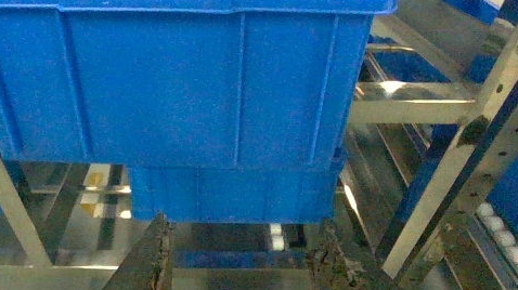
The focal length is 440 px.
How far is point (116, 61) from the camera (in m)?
0.341
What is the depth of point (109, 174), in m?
1.325
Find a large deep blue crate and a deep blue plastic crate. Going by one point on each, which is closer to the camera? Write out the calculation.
Large deep blue crate: pixel (173, 35), depth ~ 32.4 cm
Deep blue plastic crate: pixel (188, 193), depth ~ 86.3 cm
Comparison: 32.4 < 86.3
Closer to the camera: large deep blue crate
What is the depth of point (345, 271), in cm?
8.2
